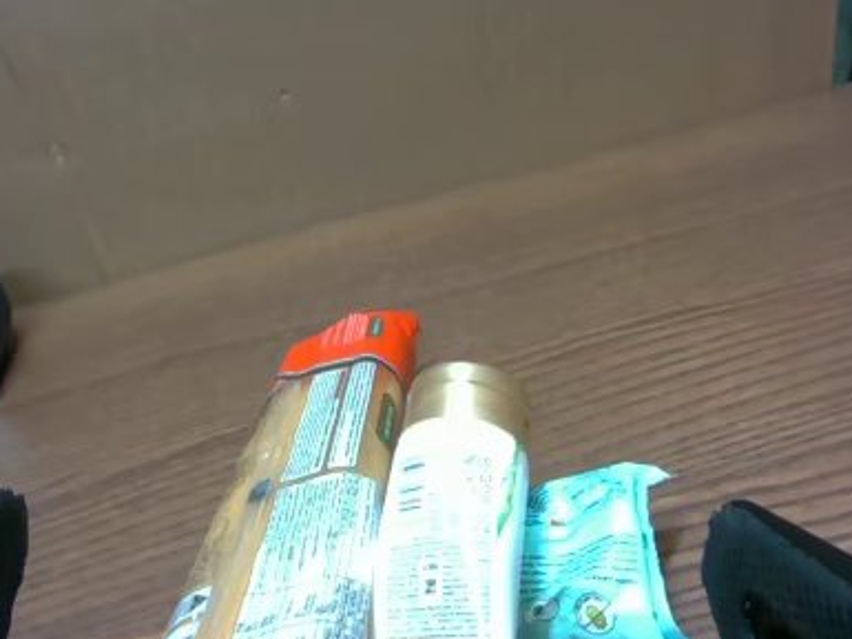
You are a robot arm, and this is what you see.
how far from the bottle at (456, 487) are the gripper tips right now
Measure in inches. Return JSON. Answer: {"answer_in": 5.8}
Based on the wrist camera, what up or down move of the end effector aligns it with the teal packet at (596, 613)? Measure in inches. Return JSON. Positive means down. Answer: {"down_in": 5.0}
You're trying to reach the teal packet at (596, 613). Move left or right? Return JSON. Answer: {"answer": "right"}
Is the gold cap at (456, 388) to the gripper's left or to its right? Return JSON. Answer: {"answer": "right"}
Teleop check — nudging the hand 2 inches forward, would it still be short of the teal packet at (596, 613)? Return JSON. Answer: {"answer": true}
